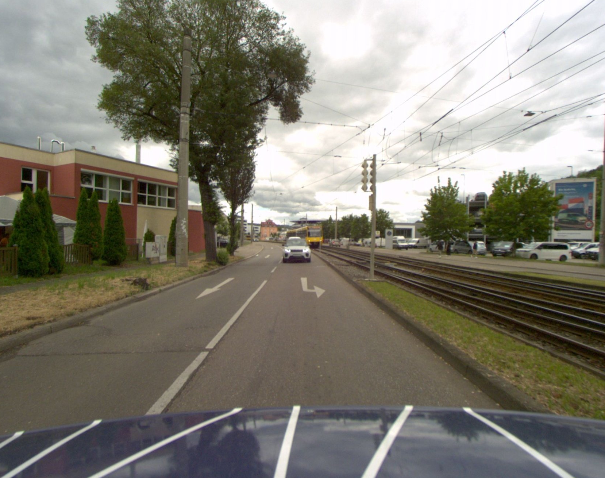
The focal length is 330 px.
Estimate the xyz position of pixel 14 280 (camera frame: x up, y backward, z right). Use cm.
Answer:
(-133, -1048, -924)

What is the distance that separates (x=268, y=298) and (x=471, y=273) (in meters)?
11.3

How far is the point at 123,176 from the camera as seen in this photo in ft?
78.0

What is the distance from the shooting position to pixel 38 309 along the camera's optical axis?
274 inches

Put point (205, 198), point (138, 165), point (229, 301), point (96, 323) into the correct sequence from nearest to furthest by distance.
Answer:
point (96, 323) → point (229, 301) → point (205, 198) → point (138, 165)

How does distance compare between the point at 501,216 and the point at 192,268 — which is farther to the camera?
the point at 501,216

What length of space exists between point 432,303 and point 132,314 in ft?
25.2

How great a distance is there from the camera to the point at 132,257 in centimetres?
1798

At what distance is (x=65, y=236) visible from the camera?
50.5 ft

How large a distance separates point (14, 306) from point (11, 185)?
58.1ft

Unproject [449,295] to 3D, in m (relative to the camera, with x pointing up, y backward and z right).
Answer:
(-1.64, -9.82, 4.30)

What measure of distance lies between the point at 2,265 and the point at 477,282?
16.5 m

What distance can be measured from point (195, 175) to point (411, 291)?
1308 cm

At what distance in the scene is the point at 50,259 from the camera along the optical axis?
11766 millimetres

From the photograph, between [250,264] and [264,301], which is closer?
[264,301]

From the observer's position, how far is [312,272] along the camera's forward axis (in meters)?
16.6

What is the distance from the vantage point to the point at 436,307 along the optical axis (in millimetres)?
7810

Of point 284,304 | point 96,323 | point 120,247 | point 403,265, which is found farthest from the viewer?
point 403,265

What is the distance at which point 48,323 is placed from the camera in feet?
19.8

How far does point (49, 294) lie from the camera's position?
327 inches

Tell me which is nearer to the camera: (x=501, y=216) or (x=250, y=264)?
(x=250, y=264)

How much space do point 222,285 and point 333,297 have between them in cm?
470

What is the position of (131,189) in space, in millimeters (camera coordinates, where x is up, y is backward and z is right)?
(3682, -24456, -12751)
